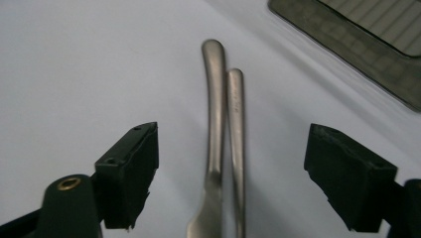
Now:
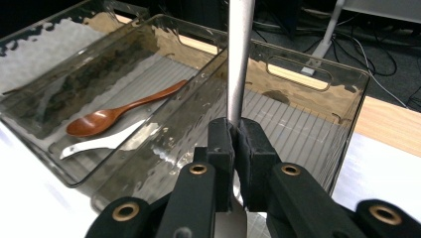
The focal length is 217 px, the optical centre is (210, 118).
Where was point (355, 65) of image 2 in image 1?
out of view
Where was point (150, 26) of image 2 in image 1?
out of view
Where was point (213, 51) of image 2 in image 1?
out of view
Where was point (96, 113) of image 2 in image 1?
out of view
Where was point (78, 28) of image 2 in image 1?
out of view
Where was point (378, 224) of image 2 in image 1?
on the gripper
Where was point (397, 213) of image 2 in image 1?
on the gripper
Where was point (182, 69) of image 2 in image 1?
out of view
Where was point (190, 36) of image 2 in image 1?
out of view
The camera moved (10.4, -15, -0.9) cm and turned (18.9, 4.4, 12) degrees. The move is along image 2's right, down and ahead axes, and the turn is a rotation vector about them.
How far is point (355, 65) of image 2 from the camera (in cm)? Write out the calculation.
Match in image 1: out of view, so can't triangulate
Depth ≈ 131.2 cm
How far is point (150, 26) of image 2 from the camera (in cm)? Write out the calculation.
Match in image 1: out of view, so can't triangulate
Depth ≈ 36.6 cm
